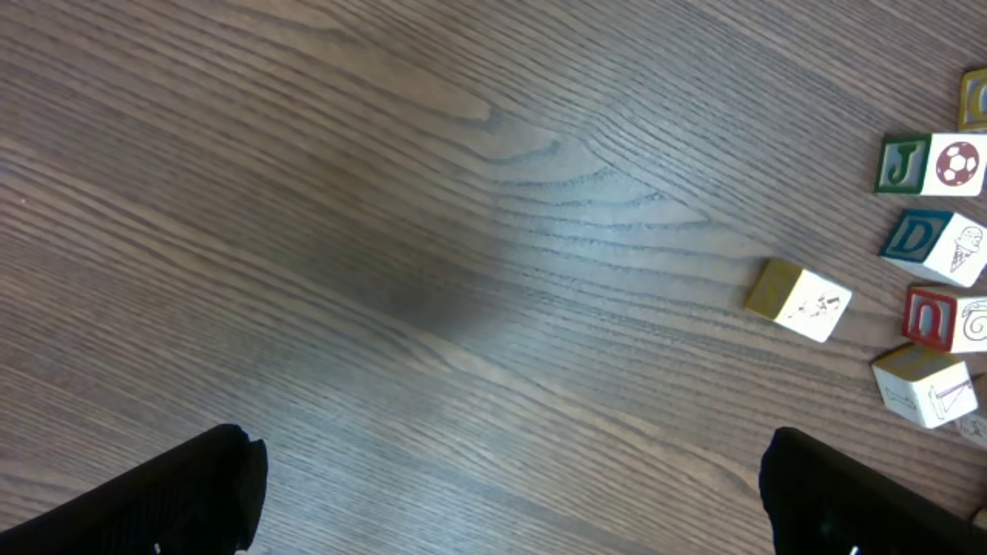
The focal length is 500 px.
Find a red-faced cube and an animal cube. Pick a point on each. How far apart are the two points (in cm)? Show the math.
Red-faced cube: pixel (944, 326), depth ≈ 26.4 cm
Animal cube: pixel (796, 298), depth ≈ 25.0 cm
Difference across the image ≈ 9.0 cm
Depth difference = 26.4 - 25.0 = 1.4 cm
Straight-line distance = √(difference across the image² + depth difference²) = √(9.0² + 1.4²) = 9.1 cm
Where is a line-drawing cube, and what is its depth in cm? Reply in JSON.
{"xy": [936, 238], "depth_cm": 25.1}
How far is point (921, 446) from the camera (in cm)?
30.6
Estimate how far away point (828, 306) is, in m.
0.252
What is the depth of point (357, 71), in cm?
24.8
